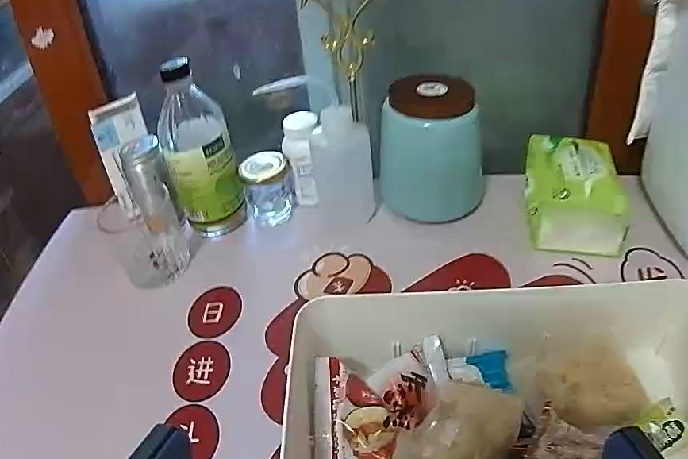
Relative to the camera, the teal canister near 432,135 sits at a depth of forty-four centimetres.
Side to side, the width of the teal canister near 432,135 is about ten centimetres.
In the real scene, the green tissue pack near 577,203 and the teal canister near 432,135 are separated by fifteen centimetres, point to point.
